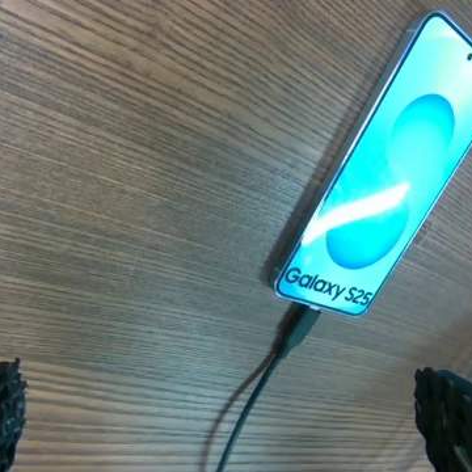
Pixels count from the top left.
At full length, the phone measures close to 14.6cm.
